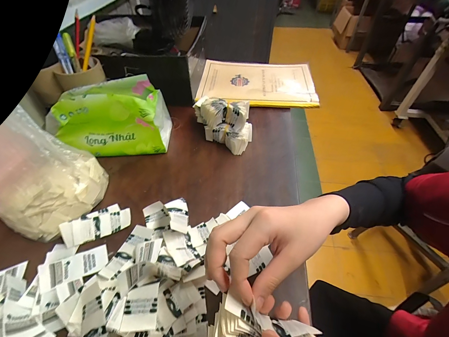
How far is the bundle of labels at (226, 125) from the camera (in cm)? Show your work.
Edge pixels: (235, 101), (236, 155)
Actual size ≈ 10.8 cm
Apparent size = √((236 − 235)² + (155 − 101)²) = 54 px
Focal length ≈ 220 px
Distance from the camera = focal length × actual size / apparent size = 220 × 10.8 / 54 = 44.0 cm
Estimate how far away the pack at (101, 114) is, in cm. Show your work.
Edge pixels: (45, 128), (171, 119)
Actual size ≈ 23.8 cm
Apparent size = √((171 − 45)² + (128 − 119)²) = 126 px
Distance from the camera = focal length × actual size / apparent size = 220 × 23.8 / 126 = 41.6 cm
